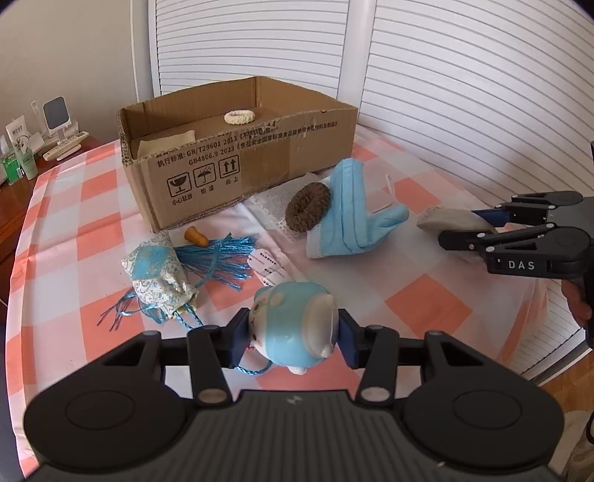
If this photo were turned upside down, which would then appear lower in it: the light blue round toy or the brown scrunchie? the brown scrunchie
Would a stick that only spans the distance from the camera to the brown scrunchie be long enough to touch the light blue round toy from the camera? yes
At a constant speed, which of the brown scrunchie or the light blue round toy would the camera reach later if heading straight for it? the brown scrunchie
